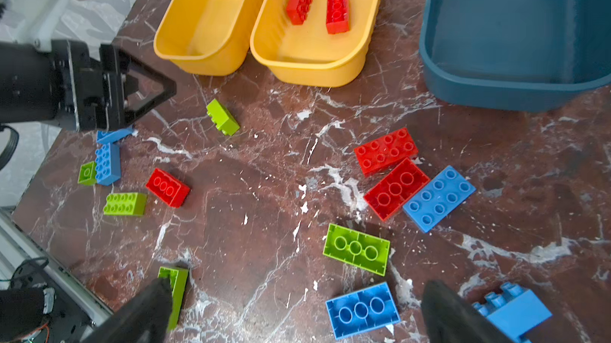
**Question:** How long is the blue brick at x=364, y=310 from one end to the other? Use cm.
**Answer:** 6.5cm

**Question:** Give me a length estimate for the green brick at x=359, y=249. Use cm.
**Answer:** 6.4cm

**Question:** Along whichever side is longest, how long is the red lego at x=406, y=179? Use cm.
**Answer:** 6.5cm

